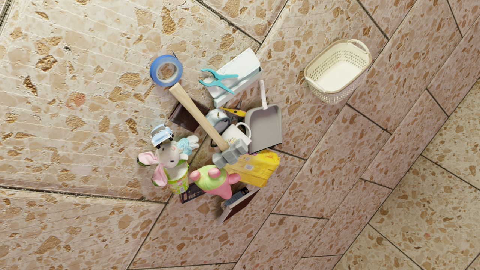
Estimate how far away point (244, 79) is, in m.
1.090
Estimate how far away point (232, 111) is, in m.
1.195
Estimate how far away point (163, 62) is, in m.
0.970
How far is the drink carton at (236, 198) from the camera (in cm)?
147.1
